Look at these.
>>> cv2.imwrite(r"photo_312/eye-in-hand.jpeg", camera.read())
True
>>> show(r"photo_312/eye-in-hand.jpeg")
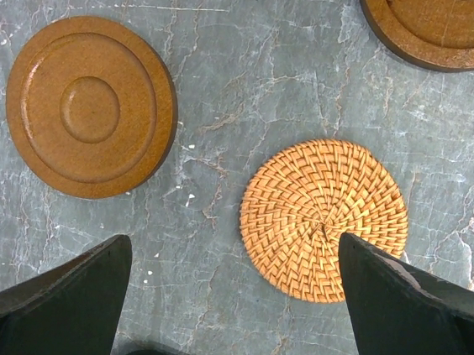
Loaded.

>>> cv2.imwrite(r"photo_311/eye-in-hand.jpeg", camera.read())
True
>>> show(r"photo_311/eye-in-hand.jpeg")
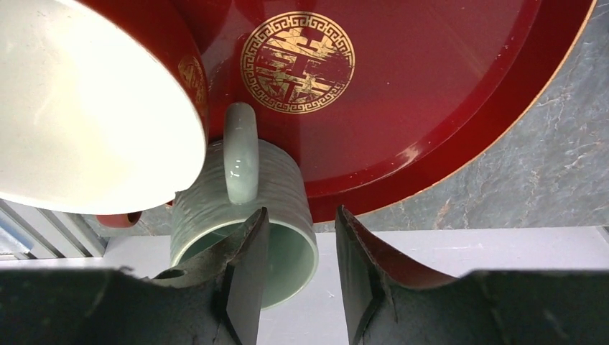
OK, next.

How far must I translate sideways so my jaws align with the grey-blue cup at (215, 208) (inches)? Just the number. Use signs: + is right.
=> -2.0
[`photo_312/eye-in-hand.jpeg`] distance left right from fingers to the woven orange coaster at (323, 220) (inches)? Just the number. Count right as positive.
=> 2.1
